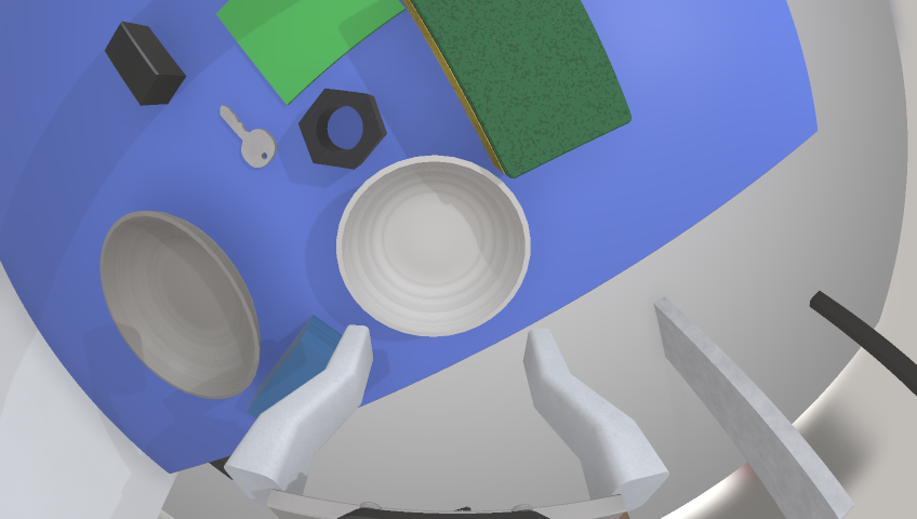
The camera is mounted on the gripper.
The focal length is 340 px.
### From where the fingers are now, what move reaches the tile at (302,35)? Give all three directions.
left by 80 mm, up by 140 mm, forward by 75 mm

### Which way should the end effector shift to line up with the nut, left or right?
left

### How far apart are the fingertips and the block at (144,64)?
approximately 228 mm

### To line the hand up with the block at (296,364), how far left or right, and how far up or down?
left by 98 mm, down by 52 mm

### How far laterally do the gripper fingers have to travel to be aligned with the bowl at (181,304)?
left by 205 mm

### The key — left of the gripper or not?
yes

